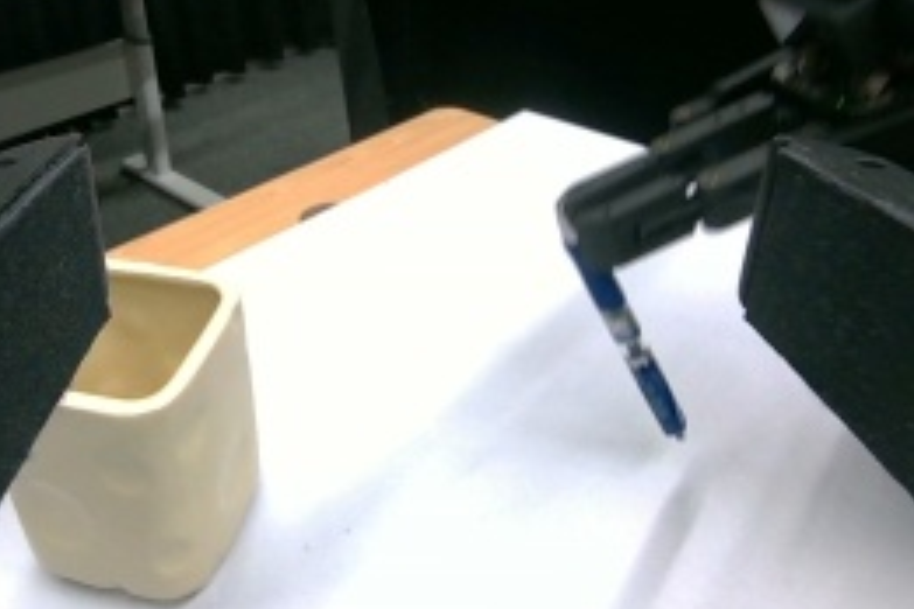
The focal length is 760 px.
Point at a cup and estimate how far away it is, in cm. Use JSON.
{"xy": [138, 481], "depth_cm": 25.9}
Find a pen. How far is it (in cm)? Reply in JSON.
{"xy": [600, 281], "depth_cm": 28.7}
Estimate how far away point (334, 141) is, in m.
2.205
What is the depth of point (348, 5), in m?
1.598
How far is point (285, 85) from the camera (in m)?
2.640
